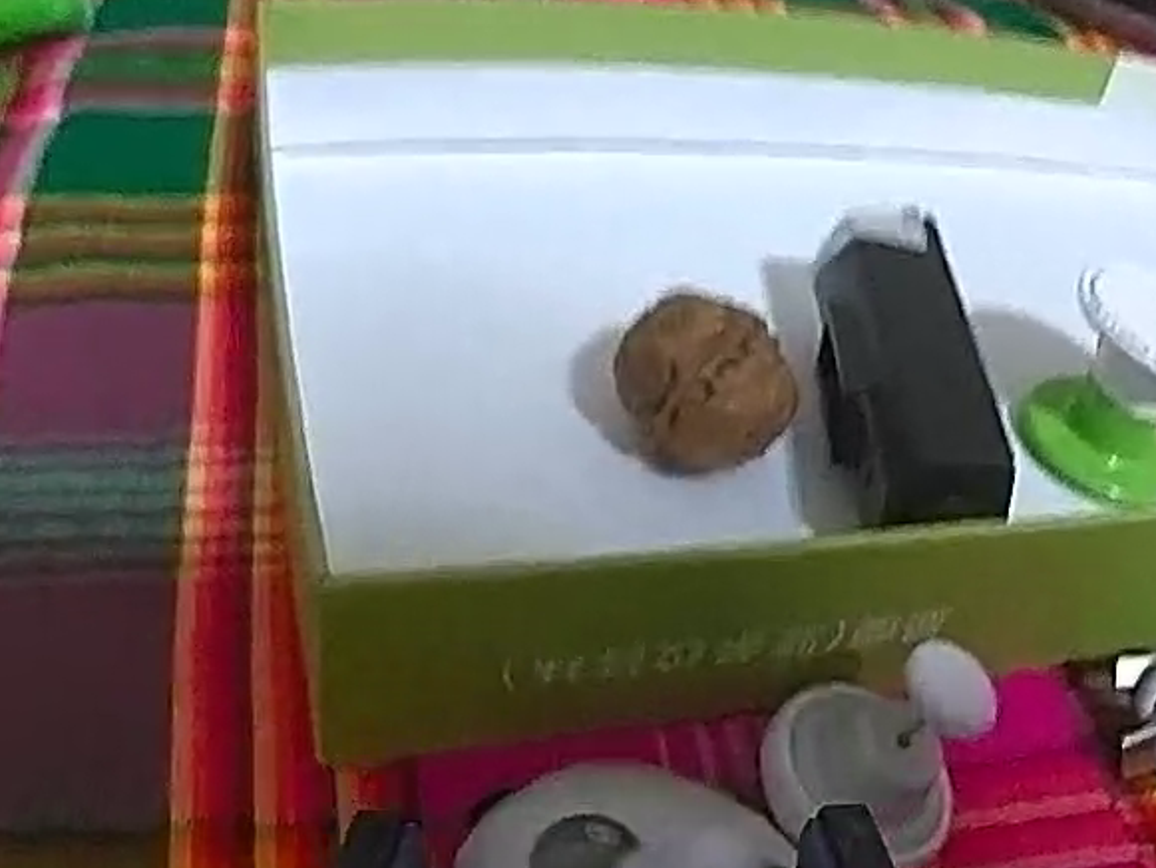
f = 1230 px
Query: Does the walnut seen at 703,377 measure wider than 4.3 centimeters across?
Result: No
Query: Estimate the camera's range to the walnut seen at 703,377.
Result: 18 centimeters
